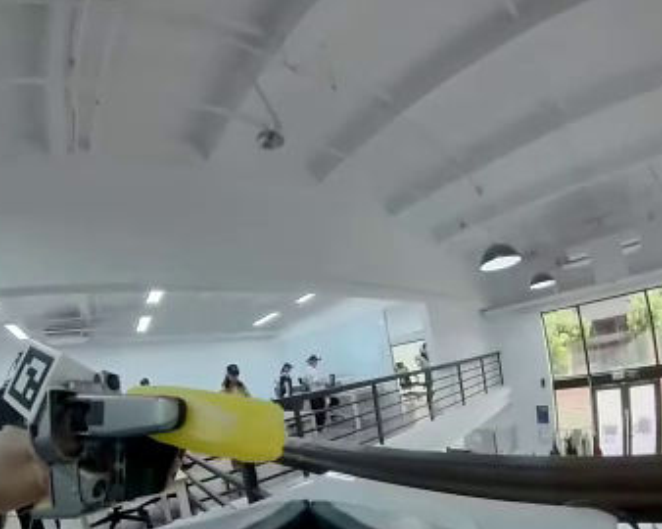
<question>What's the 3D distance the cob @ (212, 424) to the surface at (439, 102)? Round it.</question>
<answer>3.6 m</answer>
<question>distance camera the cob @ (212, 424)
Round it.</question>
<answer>0.2 m</answer>
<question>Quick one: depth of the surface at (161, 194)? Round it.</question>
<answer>2.6 m</answer>
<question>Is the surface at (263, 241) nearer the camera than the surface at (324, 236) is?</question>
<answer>yes</answer>
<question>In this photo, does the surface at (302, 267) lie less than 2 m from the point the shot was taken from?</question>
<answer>no</answer>
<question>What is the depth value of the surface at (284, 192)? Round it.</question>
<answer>3.5 m</answer>
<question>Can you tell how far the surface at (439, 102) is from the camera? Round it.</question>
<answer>3.0 m</answer>
